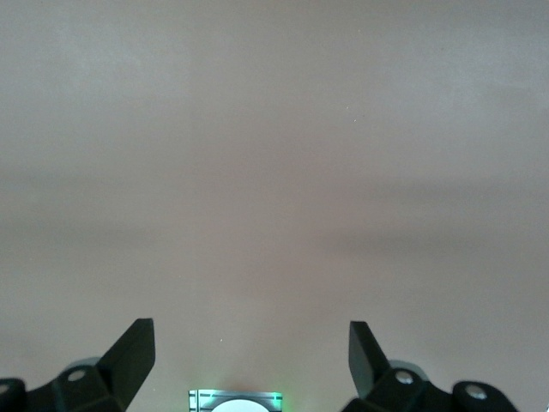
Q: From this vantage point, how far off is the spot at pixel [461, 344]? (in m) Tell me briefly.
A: About 0.647 m from the camera.
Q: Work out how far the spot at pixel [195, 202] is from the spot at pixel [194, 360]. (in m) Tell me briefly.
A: Close to 0.328 m.
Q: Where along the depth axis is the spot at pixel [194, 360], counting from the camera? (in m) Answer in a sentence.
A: That's 0.659 m.
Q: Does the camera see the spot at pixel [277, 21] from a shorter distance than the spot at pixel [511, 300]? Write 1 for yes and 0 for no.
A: 1
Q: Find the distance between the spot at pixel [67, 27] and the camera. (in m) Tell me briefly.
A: 0.489 m from the camera.
